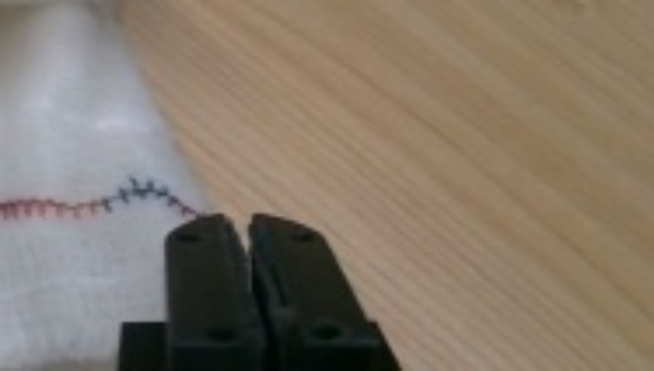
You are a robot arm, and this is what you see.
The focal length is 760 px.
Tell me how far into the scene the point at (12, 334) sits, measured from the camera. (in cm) ~10.8 cm
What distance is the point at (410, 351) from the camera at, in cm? ~16.0 cm
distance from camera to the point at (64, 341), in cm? ~10.9 cm
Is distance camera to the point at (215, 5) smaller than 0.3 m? yep
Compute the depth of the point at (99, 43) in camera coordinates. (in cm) ~16.0 cm
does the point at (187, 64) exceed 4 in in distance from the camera yep
